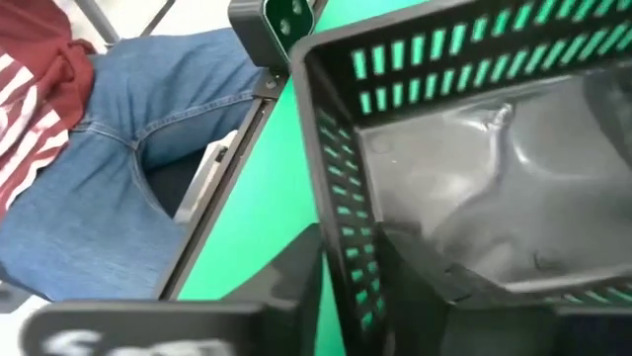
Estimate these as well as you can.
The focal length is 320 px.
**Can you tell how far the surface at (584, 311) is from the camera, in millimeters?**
Around 35 mm.

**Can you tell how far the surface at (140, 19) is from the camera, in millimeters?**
Around 1689 mm.

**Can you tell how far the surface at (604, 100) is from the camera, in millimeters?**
Around 136 mm.

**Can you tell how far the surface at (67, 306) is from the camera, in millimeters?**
Around 35 mm.

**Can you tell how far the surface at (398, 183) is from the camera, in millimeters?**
Around 143 mm.

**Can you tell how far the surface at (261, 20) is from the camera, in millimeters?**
Around 177 mm.

